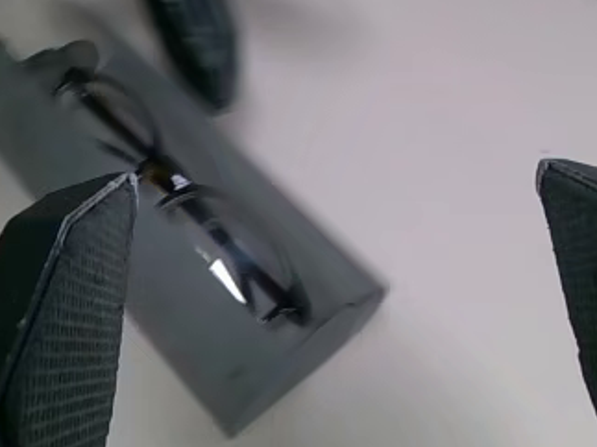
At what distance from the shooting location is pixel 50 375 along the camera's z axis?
6.9 centimetres

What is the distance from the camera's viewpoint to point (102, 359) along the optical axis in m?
0.087

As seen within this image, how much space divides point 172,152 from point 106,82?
0.038 metres

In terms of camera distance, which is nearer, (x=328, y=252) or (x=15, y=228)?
(x=15, y=228)

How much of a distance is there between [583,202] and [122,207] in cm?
5.9

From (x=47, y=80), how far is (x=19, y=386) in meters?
0.207

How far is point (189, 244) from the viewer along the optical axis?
22.6cm

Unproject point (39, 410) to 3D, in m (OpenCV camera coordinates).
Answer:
(-0.024, 0.017, 0.067)

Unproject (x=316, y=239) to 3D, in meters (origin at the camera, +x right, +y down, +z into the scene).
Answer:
(0.007, 0.005, 0.273)

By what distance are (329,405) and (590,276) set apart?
162mm

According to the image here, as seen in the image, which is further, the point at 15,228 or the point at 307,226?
the point at 307,226

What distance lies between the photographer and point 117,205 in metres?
0.096

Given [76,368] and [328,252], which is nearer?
[76,368]

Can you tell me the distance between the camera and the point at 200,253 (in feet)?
0.735

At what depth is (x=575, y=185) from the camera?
0.093 metres

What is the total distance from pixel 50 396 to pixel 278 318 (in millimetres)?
158

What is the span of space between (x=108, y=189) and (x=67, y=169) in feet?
0.530

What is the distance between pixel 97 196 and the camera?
89 millimetres

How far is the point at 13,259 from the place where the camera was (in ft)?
0.238

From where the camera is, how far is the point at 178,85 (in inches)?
11.30

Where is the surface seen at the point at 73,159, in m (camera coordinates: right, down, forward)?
(-0.077, -0.022, 0.243)
